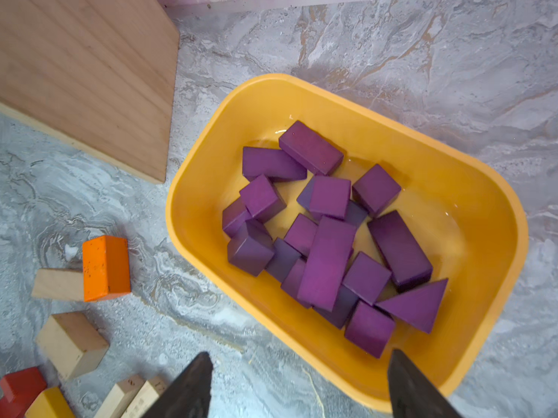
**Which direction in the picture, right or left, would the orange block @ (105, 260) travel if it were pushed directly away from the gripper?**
left

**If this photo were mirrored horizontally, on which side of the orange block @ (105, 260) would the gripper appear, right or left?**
left

